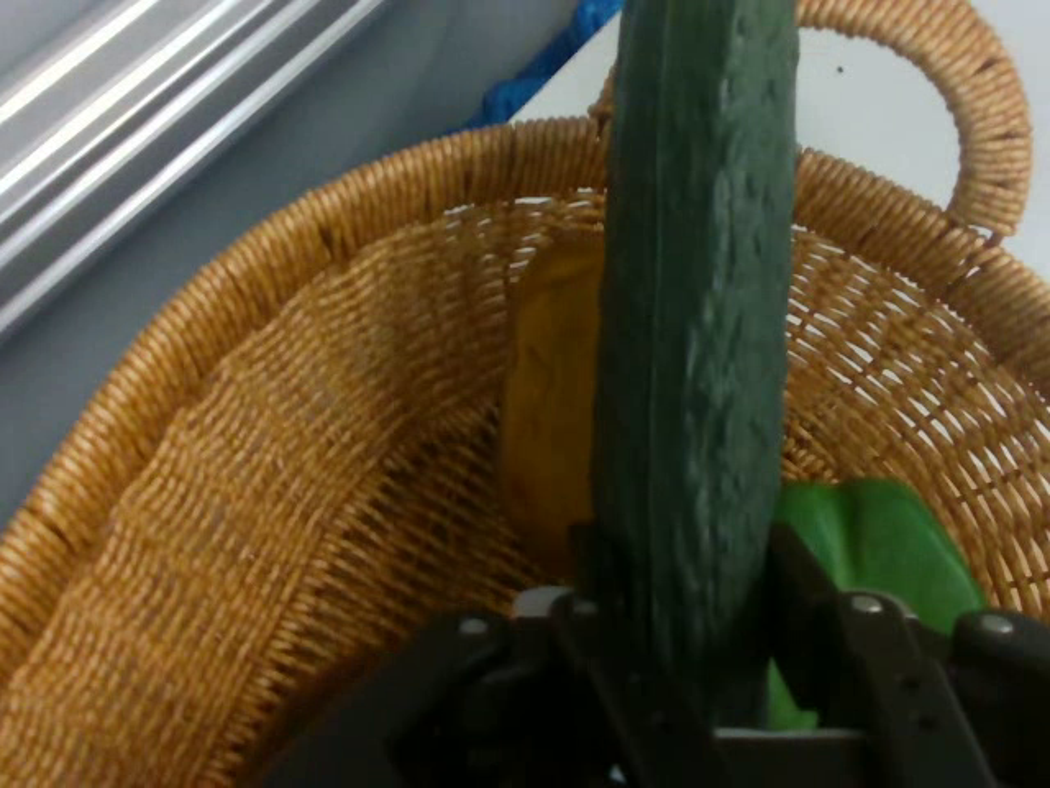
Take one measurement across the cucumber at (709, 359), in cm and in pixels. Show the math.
Physical size: about 3.0 cm
Endpoints: (599, 353), (784, 364)
Apparent size = sqrt((784 - 599)^2 + (364 - 353)^2) = 185 px
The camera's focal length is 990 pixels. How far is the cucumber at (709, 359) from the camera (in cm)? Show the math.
Depth = focal length * physical size / apparent size = 990 * 3.0 / 185 = 16.1 cm
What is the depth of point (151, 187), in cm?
45.1
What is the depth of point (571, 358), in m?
0.24
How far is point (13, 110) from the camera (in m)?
0.41
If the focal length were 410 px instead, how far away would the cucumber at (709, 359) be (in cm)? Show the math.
Depth = focal length * physical size / apparent size = 410 * 3.0 / 185 = 6.6 cm
